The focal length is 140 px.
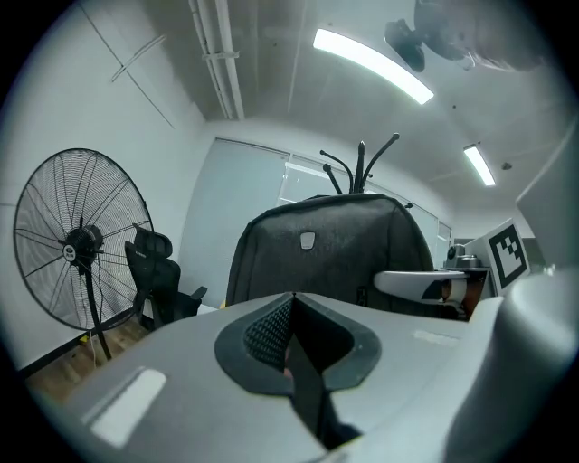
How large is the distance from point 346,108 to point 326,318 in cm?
246.0

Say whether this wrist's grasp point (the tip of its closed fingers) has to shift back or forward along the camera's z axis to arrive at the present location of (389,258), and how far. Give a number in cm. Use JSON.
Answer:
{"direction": "forward", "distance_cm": 3.4}

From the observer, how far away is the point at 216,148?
1482mm

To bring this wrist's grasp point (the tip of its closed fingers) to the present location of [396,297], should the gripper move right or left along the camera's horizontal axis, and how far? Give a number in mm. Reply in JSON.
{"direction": "right", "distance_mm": 109}

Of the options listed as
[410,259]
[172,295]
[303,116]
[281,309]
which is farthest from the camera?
[303,116]

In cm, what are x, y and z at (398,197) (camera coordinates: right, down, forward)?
(173.8, -50.6, 185.5)

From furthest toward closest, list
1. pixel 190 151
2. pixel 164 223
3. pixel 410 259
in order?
1. pixel 190 151
2. pixel 164 223
3. pixel 410 259

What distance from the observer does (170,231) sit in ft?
4.139

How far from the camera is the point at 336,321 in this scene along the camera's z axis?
6.6cm

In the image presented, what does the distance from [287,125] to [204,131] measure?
113.7cm

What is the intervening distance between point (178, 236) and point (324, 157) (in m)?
2.093

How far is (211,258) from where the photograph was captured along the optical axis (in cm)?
146.0

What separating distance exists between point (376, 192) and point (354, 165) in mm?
516

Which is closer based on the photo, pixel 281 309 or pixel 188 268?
pixel 281 309

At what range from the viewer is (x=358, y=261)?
15.5cm

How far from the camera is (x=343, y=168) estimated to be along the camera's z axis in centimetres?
170.1

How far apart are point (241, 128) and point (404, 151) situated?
2.619 m

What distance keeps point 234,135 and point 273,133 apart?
1.669 feet

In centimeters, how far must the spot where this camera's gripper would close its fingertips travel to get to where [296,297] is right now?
1.1

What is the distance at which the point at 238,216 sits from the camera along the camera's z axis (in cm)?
151.5

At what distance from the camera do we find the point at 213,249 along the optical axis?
4.810 ft

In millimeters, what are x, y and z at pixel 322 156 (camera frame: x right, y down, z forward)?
(414, -951, 1659)

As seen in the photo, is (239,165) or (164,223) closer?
(164,223)

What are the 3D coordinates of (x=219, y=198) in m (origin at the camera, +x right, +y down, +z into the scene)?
(-0.847, -0.359, 1.489)

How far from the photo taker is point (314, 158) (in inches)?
64.66

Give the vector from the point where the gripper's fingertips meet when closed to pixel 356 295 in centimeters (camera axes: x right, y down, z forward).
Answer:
(7.2, 2.7, 3.7)

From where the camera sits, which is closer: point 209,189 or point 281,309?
point 281,309
